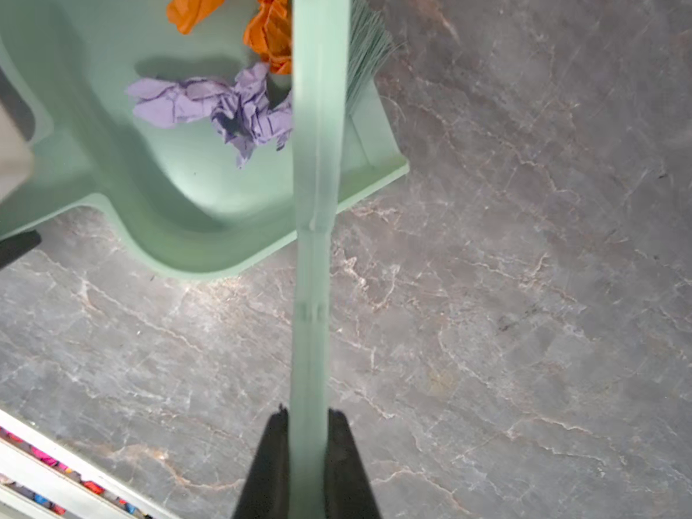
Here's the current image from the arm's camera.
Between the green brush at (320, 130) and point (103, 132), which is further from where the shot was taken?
Point (103, 132)
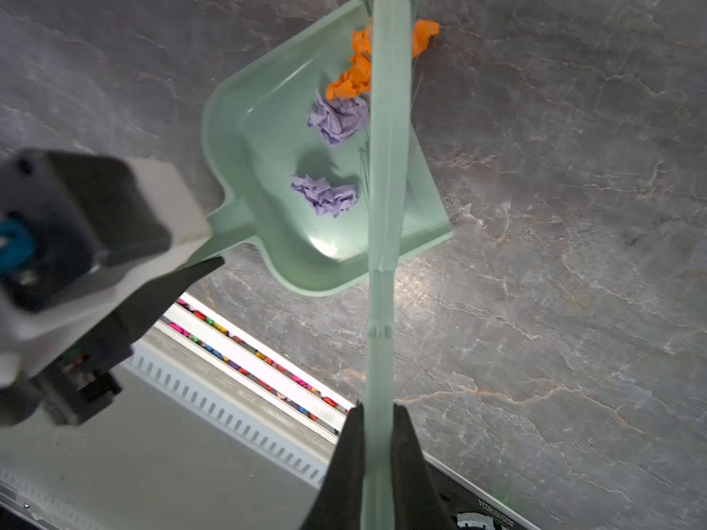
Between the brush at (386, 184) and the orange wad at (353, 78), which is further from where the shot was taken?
The orange wad
